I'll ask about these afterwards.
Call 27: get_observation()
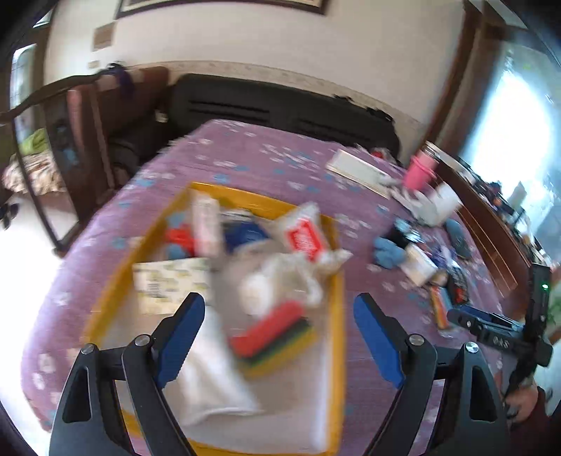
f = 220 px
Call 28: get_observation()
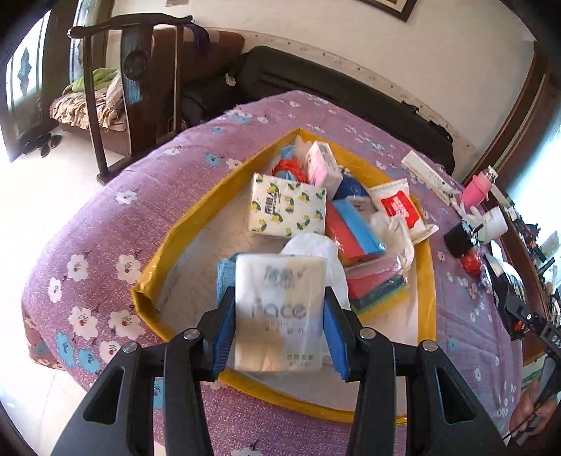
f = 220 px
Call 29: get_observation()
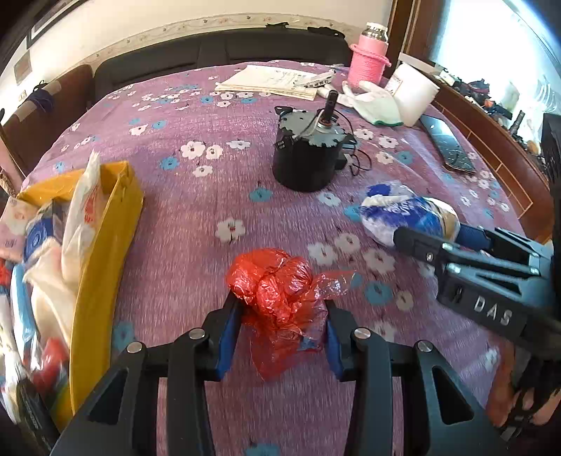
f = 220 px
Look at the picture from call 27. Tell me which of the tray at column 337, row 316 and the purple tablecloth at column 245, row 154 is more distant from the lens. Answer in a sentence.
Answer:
Ranking the tray at column 337, row 316 and the purple tablecloth at column 245, row 154 by depth, the farther comes out as the purple tablecloth.
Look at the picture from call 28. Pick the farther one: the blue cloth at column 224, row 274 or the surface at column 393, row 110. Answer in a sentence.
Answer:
Seen from the camera, of the blue cloth at column 224, row 274 and the surface at column 393, row 110 the further one is the surface at column 393, row 110.
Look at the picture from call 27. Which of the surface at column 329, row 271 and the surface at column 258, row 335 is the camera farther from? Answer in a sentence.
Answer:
Of the two, the surface at column 329, row 271 and the surface at column 258, row 335, the farther is the surface at column 329, row 271.
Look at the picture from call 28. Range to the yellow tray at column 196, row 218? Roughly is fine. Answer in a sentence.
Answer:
By my estimate, the yellow tray at column 196, row 218 is 16 cm from the camera.
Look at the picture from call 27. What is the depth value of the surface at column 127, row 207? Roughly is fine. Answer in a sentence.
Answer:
The z-distance from the camera to the surface at column 127, row 207 is 28 cm.
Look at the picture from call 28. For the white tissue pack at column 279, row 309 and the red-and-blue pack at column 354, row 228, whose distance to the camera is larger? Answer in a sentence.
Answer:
Of the white tissue pack at column 279, row 309 and the red-and-blue pack at column 354, row 228, the more remote from the camera is the red-and-blue pack.
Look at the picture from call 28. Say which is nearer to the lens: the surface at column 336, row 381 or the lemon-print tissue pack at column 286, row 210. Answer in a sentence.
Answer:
Of the two, the surface at column 336, row 381 and the lemon-print tissue pack at column 286, row 210, the one nearest the camera is the surface at column 336, row 381.
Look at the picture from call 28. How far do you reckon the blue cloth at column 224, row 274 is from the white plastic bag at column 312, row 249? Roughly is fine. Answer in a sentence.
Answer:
The white plastic bag at column 312, row 249 lies at a distance from the blue cloth at column 224, row 274 of about 7 cm.
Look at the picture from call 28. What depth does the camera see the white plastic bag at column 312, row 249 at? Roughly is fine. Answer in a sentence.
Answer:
The distance from the camera to the white plastic bag at column 312, row 249 comes out to 17 cm.
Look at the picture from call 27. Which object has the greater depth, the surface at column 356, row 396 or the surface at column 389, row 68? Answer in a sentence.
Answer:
Of the pair the surface at column 356, row 396 and the surface at column 389, row 68, the one farther out is the surface at column 389, row 68.
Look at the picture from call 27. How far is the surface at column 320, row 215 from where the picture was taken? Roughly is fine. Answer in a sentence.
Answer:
By my estimate, the surface at column 320, row 215 is 32 cm from the camera.
